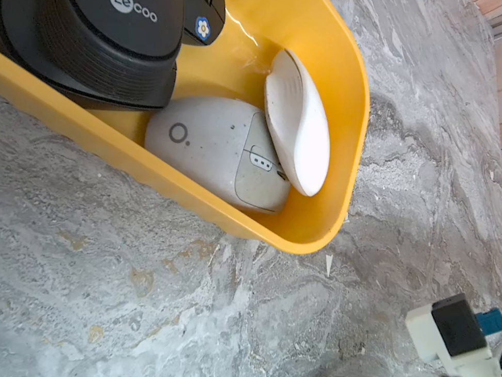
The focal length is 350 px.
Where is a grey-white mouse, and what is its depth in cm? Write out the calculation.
Position in the image: (208, 134)
Edges: (166, 106), (290, 185)
Apparent size = √((290 − 166)² + (185 − 106)²) = 147 px
True size ≈ 9.2 cm
Distance from the camera = focal length × true size / apparent size = 350 × 9.2 / 147 = 21.9 cm
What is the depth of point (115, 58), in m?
0.15
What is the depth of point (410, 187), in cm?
43.0
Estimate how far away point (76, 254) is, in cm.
18.1
